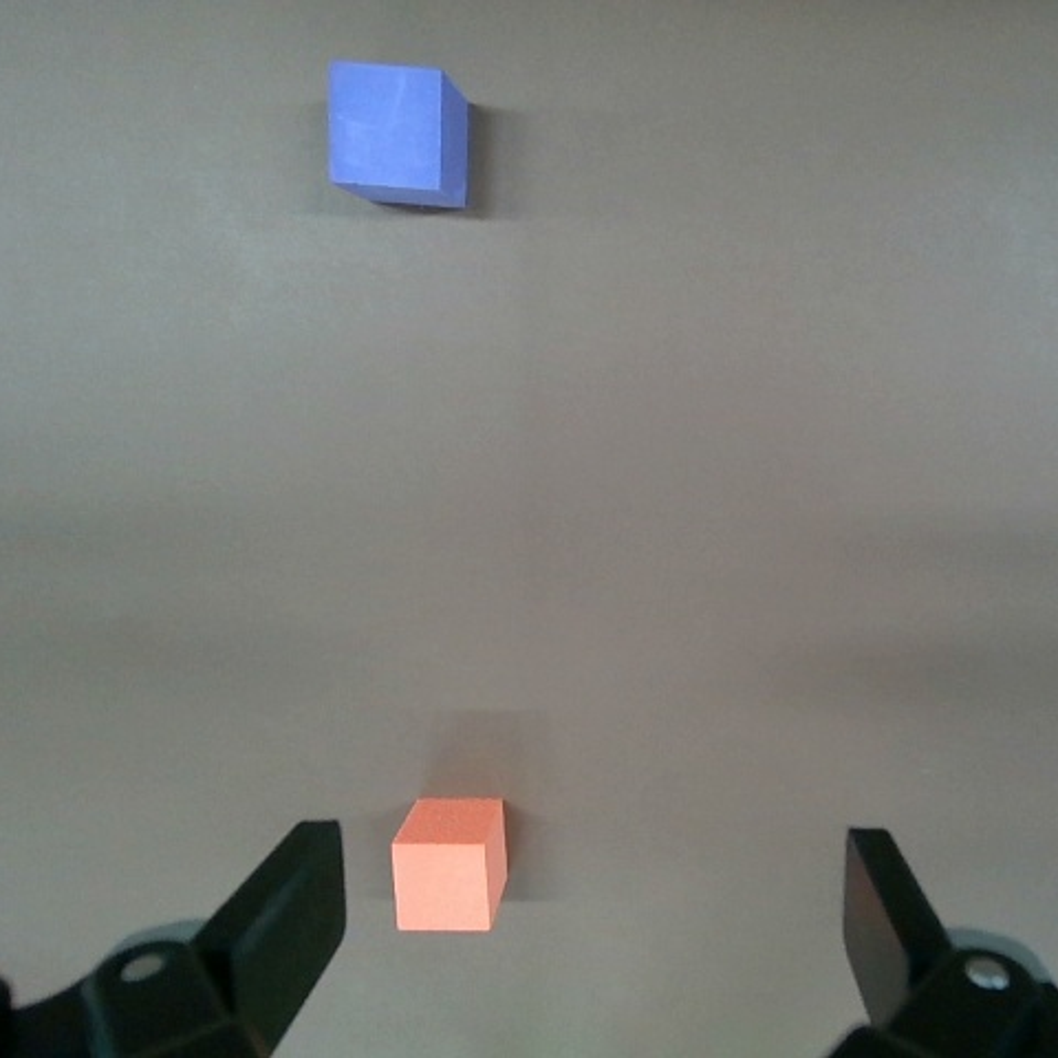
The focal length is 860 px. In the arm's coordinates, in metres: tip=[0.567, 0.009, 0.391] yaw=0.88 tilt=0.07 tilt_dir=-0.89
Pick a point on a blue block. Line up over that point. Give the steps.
Blue block: at (395, 115)
Going straight down, the gripper lands at: (644, 510)
Error right in the image ≈ -0.127 m
Error up in the image ≈ 0.222 m
Image right, in the arm's axes = (cos(yaw), sin(yaw)) = (cos(0.88), sin(0.88)) = (0.637, 0.771)
Image up, in the arm's axes = (-sin(yaw), cos(yaw)) = (-0.771, 0.637)
Move = error right × image right + error up × image up = -0.127 × (0.637, 0.771) + 0.222 × (-0.771, 0.637) = (-0.252, 0.043) m
New position = tip + move = (0.567, 0.009) + (-0.252, 0.043) = (0.315, 0.052) m
Distance to move = √((-0.252)² + 0.043²) = 0.256 m
Already lined up (within 0.02 m)? 0.256 ≥ 0.02, so no
